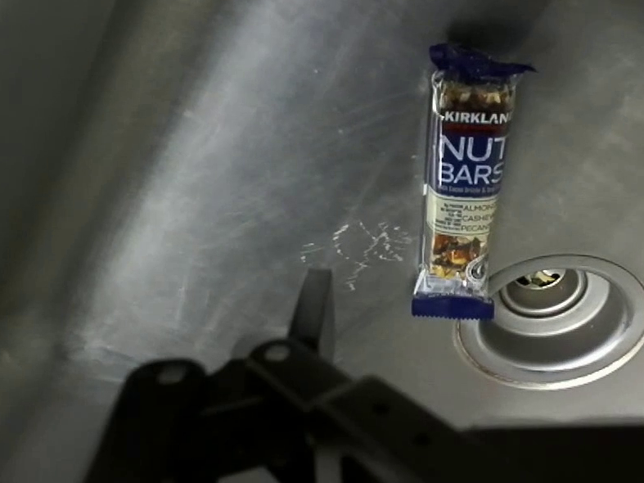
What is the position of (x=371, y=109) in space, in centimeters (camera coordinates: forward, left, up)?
(26.9, -2.2, 6.0)

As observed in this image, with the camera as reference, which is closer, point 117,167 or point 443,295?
point 117,167

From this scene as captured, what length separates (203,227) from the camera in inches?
12.55

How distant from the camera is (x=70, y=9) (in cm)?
18.4

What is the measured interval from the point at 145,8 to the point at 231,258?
139 millimetres

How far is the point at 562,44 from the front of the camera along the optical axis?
241 mm

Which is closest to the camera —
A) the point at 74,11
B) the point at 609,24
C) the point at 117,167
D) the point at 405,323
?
the point at 74,11

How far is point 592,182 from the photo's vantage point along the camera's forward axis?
0.927 ft

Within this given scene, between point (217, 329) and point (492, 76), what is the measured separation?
0.729 feet

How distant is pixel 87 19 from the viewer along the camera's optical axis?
0.204m

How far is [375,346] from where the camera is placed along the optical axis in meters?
0.372

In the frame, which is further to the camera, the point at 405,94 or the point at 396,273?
the point at 396,273

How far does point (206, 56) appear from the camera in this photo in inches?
10.15

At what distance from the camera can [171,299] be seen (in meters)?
0.354

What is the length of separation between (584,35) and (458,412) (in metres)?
0.266

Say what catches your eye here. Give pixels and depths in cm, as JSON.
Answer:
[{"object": "packet", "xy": [466, 178], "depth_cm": 26.4}]

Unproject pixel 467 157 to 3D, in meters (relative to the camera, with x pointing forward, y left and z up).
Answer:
(0.258, -0.064, 0.037)

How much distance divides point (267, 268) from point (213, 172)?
6.7cm
